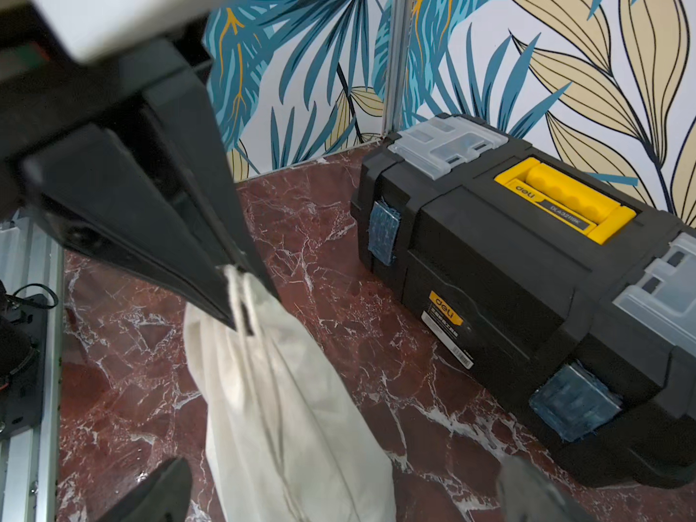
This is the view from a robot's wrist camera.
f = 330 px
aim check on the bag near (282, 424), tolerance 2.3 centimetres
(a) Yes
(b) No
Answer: (b)
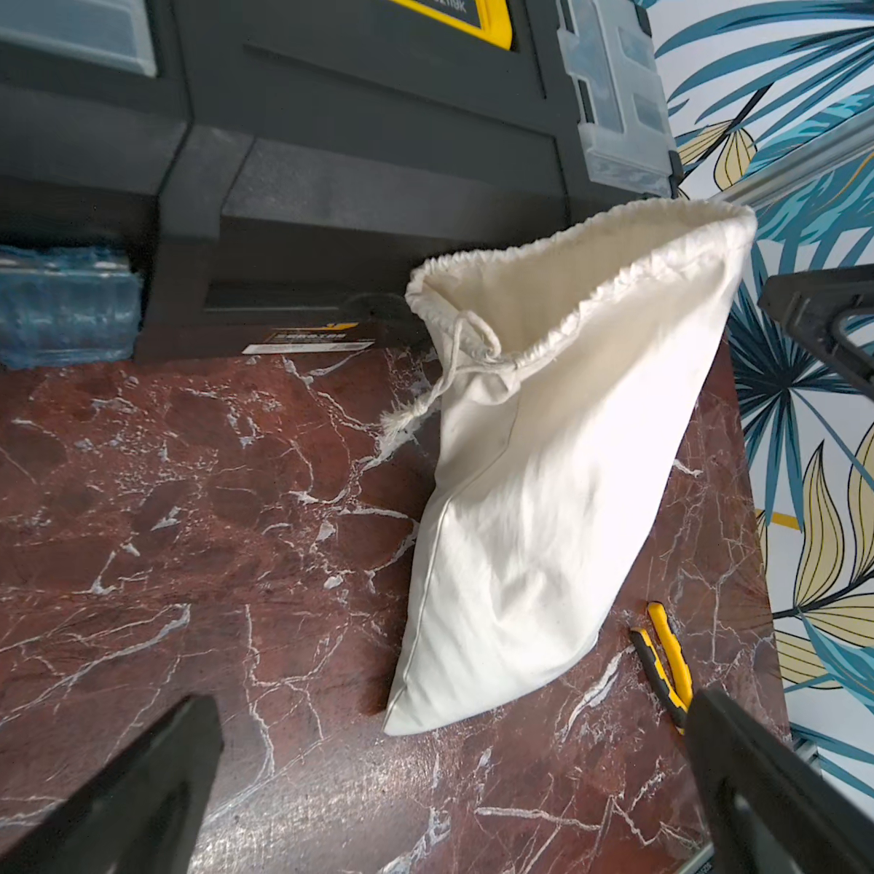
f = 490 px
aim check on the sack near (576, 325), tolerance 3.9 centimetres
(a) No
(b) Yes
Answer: (a)
